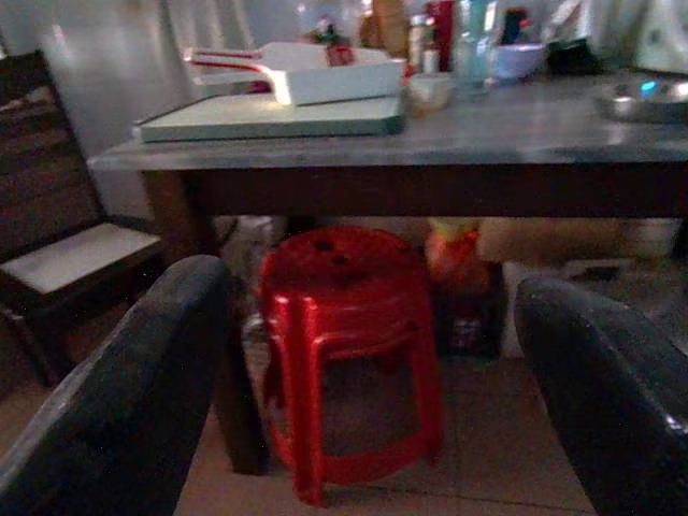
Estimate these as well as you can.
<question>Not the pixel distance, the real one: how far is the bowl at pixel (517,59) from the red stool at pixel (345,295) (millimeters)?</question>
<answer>about 580 millimeters</answer>
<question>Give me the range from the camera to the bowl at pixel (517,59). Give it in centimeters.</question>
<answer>about 85.4 centimeters</answer>
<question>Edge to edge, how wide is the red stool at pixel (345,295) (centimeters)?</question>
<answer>about 34.1 centimeters</answer>
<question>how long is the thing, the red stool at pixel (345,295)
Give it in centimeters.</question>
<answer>about 51.7 centimeters</answer>
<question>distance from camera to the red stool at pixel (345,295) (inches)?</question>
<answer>about 28.7 inches</answer>
